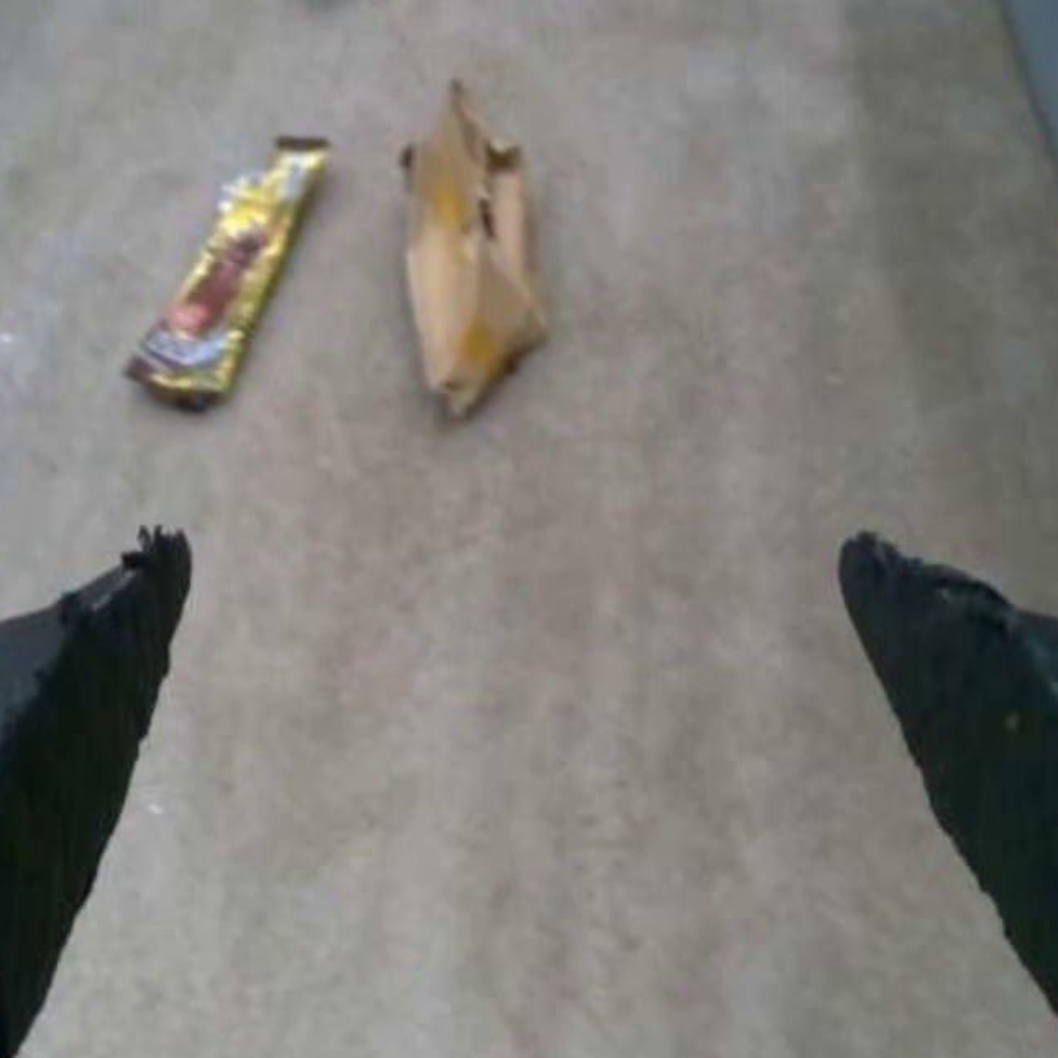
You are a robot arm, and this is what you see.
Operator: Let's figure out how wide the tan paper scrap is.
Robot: 9.1 cm.
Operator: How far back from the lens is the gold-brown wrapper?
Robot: 59.1 cm.
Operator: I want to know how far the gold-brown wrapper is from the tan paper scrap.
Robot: 20.6 cm.
